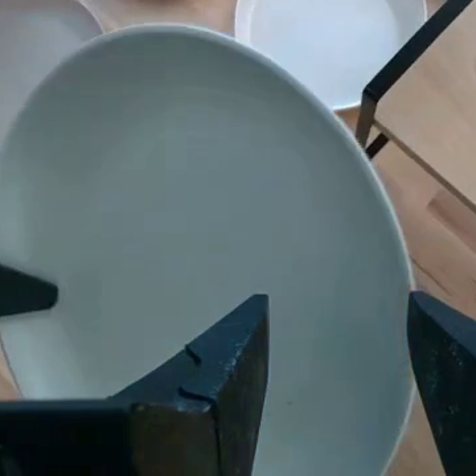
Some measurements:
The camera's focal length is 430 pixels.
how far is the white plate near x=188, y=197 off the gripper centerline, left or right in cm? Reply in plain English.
Close to 5.8 centimetres left.
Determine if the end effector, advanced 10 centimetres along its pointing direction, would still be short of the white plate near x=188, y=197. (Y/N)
N
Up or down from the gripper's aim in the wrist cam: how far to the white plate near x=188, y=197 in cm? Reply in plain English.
Target offset 0.9 centimetres up.
